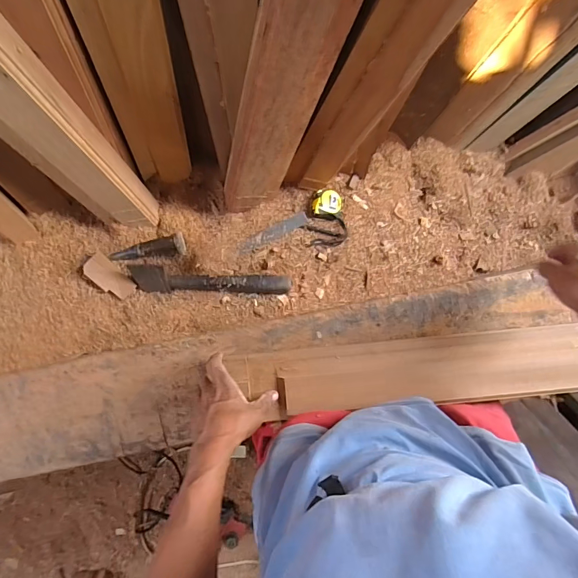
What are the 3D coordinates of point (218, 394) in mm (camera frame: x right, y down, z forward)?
(-98, 146, 535)

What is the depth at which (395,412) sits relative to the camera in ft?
1.75

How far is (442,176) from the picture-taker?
0.97 meters

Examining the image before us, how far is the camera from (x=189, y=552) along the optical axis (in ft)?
1.29

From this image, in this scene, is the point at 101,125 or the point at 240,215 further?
the point at 240,215

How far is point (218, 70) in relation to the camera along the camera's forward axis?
570mm

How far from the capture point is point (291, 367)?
60.4 centimetres

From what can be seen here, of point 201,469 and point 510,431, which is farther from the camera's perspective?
point 510,431

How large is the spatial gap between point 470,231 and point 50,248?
0.99 meters

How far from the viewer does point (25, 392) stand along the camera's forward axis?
63.2 centimetres

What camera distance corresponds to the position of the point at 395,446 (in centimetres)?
46.0

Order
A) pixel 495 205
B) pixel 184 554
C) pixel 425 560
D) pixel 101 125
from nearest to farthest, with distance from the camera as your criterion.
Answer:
pixel 425 560 → pixel 184 554 → pixel 101 125 → pixel 495 205

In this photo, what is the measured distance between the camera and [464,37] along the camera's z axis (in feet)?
2.12

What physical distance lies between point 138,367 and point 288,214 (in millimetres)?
456

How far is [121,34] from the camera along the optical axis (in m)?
0.49

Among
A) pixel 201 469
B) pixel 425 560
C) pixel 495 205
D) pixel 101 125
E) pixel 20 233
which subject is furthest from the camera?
pixel 495 205

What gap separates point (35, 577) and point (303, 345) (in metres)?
1.38

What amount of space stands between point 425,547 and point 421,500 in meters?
0.04

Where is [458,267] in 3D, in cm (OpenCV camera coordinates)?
(44.8, -5.6, 102.0)

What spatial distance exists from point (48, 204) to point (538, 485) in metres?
0.91

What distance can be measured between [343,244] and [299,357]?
1.238 feet

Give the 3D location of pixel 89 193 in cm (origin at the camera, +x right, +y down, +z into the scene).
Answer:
(-35.1, -16.8, 67.8)

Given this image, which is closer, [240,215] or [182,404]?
[182,404]
